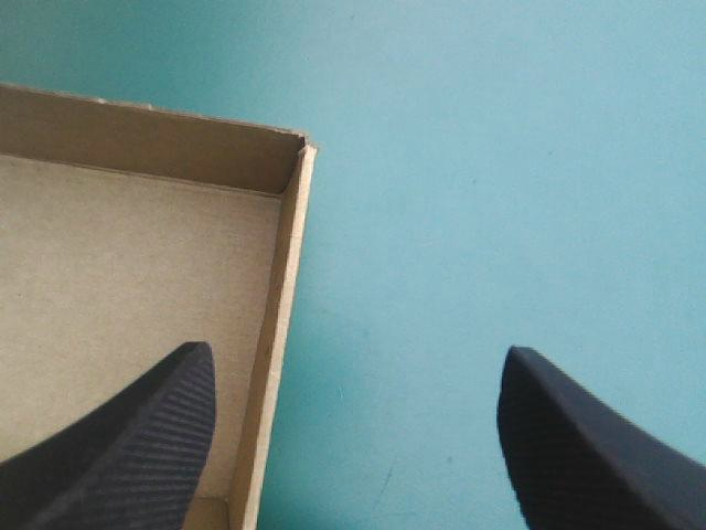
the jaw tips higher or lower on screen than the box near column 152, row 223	lower
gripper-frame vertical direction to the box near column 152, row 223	down
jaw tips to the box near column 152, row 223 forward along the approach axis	0.192 metres
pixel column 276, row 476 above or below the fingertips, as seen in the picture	below
